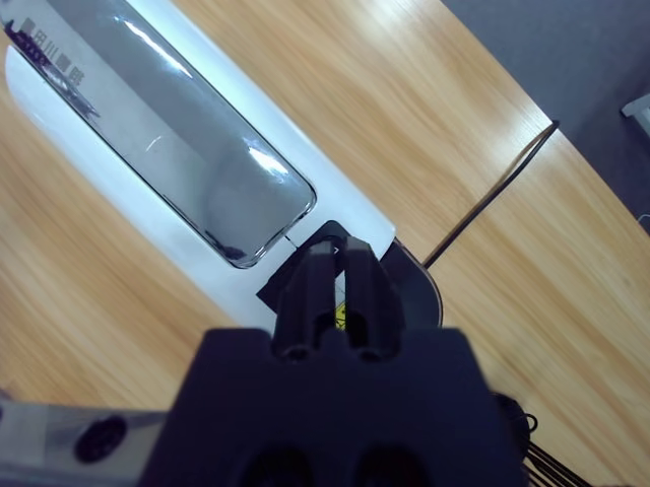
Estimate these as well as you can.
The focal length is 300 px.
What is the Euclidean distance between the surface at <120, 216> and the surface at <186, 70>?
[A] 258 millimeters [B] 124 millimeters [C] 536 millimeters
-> A
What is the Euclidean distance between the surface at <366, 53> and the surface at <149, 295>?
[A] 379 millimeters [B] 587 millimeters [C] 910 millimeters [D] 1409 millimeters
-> A
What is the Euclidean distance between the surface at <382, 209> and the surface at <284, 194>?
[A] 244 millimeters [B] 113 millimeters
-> A
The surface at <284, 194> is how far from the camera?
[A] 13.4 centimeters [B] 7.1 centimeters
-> A
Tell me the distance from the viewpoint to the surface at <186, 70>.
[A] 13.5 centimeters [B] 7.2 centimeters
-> A
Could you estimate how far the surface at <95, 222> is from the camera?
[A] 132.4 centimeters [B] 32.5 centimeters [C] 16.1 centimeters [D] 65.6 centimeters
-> B
